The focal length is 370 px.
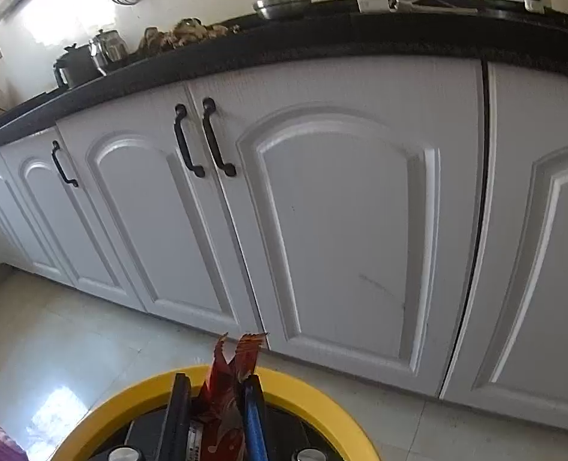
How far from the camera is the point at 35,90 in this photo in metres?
1.471

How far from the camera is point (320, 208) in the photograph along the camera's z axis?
1.732 feet

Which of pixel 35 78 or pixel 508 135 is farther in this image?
pixel 35 78

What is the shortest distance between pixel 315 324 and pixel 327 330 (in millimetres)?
27

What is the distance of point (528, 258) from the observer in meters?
0.407

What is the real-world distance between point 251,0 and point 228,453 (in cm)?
107.6

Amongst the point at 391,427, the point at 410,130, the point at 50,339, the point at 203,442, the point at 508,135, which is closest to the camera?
the point at 203,442

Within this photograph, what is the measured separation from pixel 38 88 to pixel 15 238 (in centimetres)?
81.0

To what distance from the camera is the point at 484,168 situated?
0.384 m

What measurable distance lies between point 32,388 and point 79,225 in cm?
59.3

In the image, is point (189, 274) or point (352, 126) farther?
point (189, 274)

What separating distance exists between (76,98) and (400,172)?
0.562 m

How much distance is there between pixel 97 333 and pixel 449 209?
1122 millimetres

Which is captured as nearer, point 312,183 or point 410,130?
point 410,130

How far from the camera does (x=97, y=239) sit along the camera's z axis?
34.63 inches

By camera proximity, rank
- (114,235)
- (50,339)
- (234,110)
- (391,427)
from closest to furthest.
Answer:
1. (234,110)
2. (391,427)
3. (114,235)
4. (50,339)

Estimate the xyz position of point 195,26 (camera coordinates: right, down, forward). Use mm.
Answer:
(-208, -564, 871)

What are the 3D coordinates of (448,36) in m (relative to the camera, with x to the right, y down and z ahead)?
(0.173, -0.200, 0.308)

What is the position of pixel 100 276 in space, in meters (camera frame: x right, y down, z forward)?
(-0.545, 0.127, 0.996)

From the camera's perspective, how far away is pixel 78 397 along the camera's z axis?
871 mm

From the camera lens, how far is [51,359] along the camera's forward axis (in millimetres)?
1014

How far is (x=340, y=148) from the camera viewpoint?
0.461 metres

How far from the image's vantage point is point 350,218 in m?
0.515
